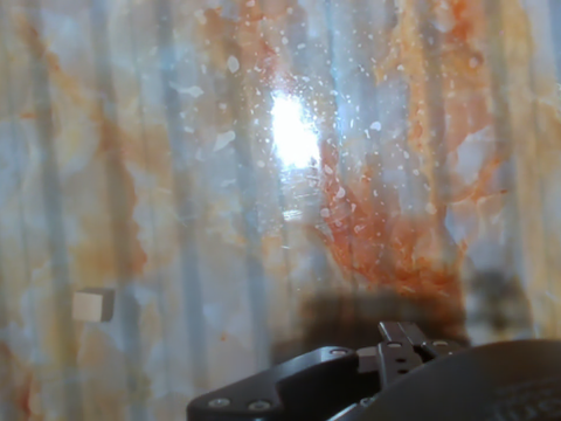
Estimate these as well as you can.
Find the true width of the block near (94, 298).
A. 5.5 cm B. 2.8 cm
B
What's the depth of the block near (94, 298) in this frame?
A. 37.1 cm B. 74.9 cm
A
